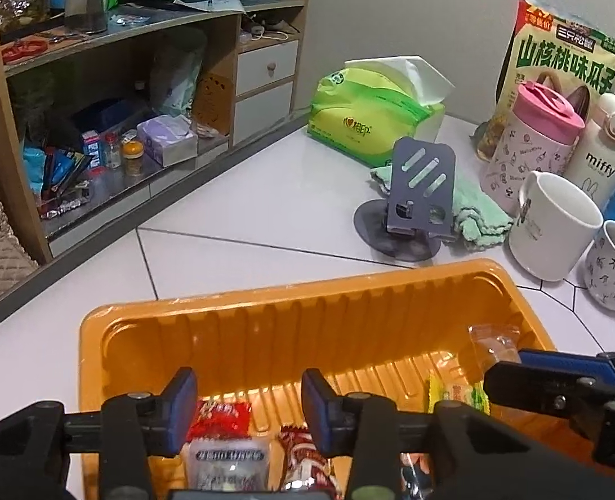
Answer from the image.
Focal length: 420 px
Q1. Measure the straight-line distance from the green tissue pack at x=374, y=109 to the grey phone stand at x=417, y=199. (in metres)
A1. 0.151 m

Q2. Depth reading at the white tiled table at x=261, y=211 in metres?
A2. 0.392 m

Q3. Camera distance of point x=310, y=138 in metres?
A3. 0.515 m

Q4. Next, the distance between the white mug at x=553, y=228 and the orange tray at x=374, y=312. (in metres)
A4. 0.221 m

